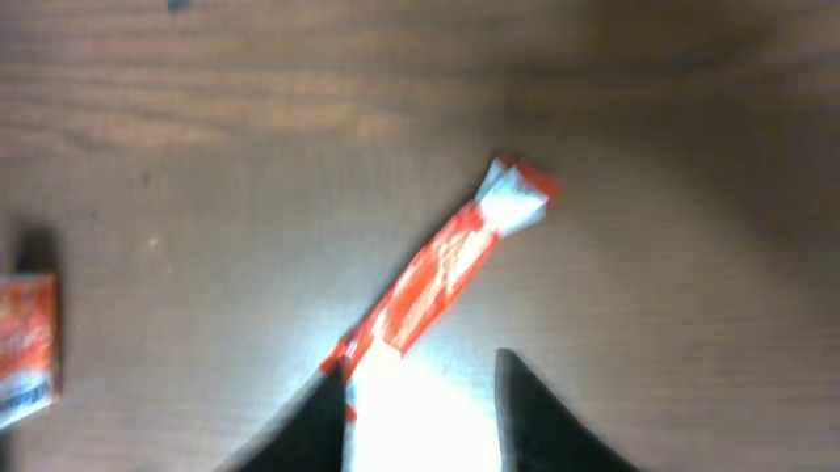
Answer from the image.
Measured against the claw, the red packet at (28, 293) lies left.
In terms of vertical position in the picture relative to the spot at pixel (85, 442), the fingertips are further up.
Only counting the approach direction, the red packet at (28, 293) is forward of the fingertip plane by 116 mm.
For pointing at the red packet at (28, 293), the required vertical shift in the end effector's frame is down.
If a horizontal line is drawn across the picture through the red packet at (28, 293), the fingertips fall below it.
